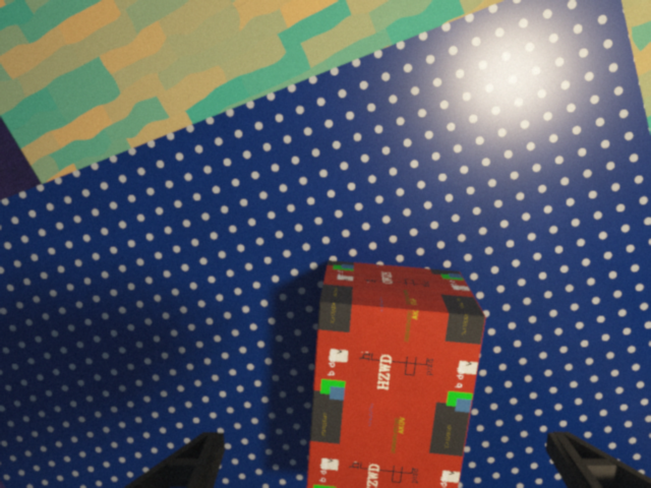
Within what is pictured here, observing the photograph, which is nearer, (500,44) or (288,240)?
(500,44)

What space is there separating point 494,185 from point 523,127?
0.151 ft

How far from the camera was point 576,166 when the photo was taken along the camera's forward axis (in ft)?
1.259

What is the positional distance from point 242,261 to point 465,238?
179 millimetres

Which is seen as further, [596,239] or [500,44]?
[596,239]

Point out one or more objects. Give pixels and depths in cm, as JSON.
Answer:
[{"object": "box", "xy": [393, 377], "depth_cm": 33.7}]

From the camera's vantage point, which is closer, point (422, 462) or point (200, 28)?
point (422, 462)

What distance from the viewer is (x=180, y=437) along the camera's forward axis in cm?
46.9

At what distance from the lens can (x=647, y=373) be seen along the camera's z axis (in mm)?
423

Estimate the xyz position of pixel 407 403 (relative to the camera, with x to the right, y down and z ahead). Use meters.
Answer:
(0.054, 0.105, 0.342)

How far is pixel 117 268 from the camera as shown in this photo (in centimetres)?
43.0

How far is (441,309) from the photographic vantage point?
1.079 ft

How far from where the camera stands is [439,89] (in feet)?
1.233

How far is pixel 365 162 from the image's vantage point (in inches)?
15.48

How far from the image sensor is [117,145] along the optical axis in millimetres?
404

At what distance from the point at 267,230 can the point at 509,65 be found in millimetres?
217

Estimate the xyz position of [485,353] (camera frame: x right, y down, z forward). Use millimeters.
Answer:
(133, 91, 428)

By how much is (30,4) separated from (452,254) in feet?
1.209
